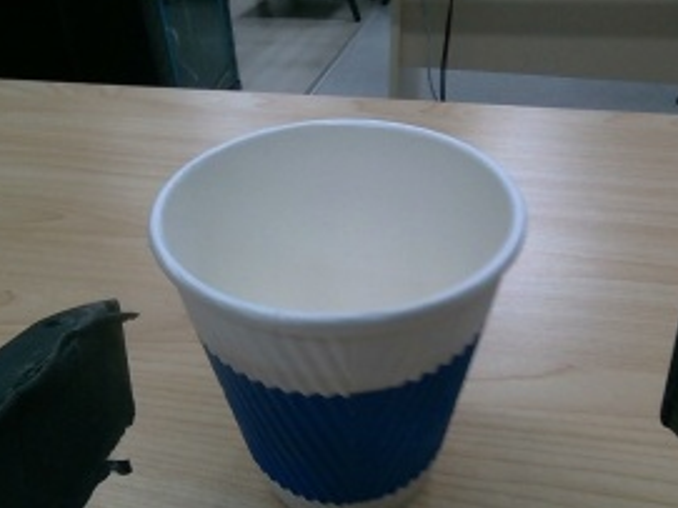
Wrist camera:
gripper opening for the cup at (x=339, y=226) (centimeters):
7
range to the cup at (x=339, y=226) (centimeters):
16
